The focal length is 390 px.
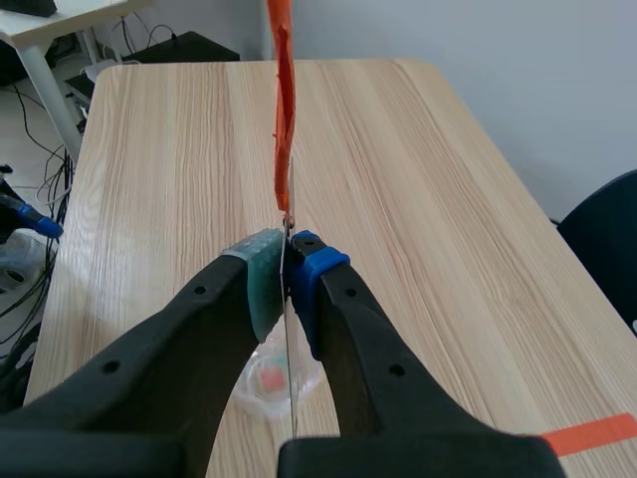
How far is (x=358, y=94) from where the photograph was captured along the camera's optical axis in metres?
0.661

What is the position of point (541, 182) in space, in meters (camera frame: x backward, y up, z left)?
(-0.934, 0.131, -0.525)

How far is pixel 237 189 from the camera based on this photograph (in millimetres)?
502

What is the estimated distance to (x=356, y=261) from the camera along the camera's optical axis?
0.450 metres

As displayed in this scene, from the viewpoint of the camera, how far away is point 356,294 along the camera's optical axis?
8.9 cm

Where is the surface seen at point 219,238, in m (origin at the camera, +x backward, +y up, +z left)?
(-0.452, -0.002, 0.122)

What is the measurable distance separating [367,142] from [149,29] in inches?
54.90

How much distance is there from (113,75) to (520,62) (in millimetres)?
791

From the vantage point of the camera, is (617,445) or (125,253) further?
(125,253)

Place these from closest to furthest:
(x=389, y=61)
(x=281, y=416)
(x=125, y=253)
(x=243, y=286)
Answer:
(x=243, y=286), (x=281, y=416), (x=125, y=253), (x=389, y=61)

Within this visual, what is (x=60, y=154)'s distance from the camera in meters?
1.493

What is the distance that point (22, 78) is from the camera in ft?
5.863

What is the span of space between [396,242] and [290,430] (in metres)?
0.242

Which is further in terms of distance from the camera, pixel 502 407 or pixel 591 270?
pixel 591 270

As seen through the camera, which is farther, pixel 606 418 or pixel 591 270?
pixel 591 270

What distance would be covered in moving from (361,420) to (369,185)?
0.475 meters

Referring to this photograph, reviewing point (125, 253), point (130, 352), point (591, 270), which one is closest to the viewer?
point (130, 352)

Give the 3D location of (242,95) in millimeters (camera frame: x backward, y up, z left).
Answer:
(-630, 230, 134)

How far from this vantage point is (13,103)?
167.9 cm

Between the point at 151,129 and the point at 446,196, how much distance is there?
42.7 cm

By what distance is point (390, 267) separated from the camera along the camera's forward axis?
449 mm

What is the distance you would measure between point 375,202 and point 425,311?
0.161 metres

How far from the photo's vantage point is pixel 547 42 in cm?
76.7
